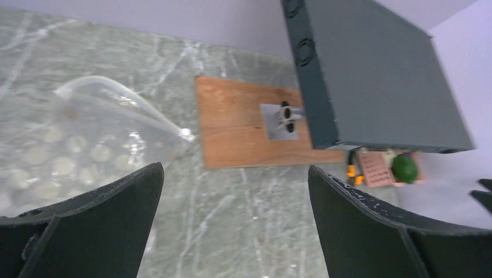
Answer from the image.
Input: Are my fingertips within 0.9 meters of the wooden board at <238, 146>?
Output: yes
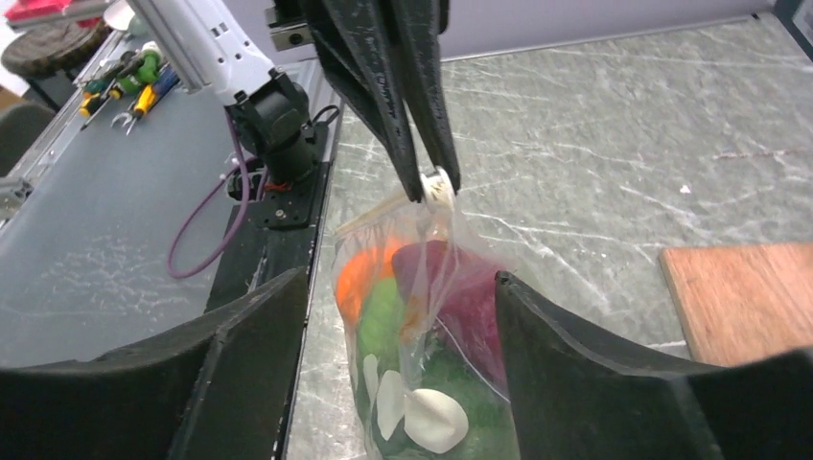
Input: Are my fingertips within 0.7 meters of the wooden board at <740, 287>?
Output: yes
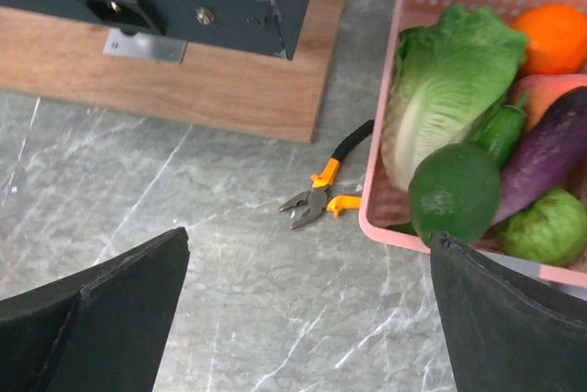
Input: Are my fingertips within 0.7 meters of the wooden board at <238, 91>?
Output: yes
